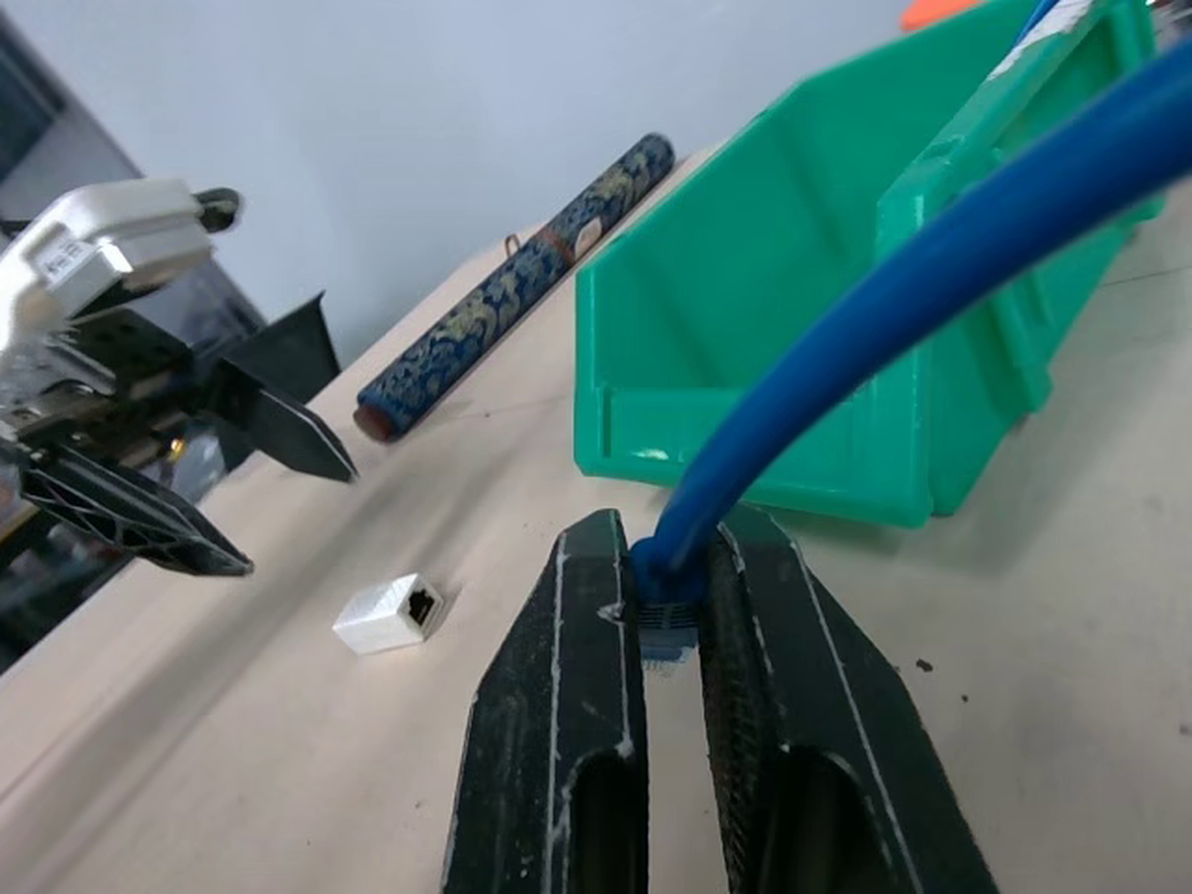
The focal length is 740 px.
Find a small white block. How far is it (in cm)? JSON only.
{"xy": [392, 615], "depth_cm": 24.3}
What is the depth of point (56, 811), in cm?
31.1
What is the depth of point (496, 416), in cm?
38.5
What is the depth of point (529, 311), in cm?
51.1
